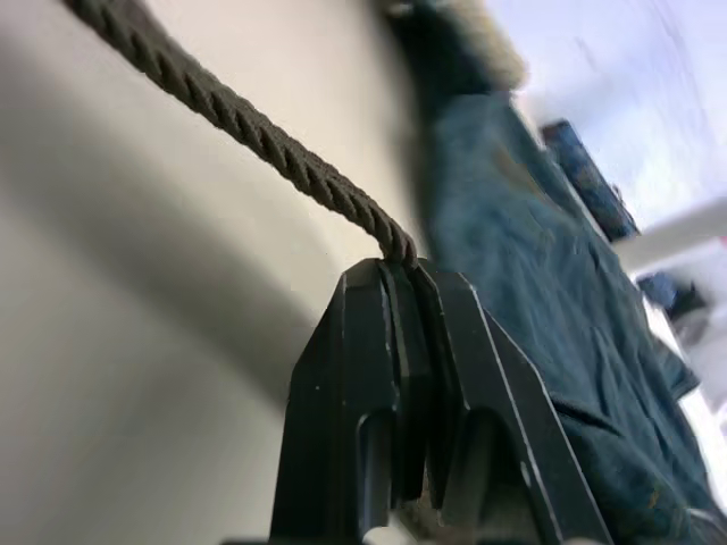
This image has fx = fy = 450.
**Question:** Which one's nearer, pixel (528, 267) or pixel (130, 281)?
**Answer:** Pixel (130, 281), I think.

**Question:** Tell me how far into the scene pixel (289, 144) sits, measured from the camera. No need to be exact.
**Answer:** 79mm from the camera.

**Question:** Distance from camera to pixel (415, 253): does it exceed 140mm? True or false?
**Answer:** False

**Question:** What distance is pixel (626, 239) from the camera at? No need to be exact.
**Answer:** It's roughly 786mm from the lens.

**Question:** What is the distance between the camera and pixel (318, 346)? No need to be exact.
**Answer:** That's 67mm.

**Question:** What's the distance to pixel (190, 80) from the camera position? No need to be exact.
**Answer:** 71mm or so.

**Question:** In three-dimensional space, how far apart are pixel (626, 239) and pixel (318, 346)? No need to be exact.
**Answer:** About 869mm.

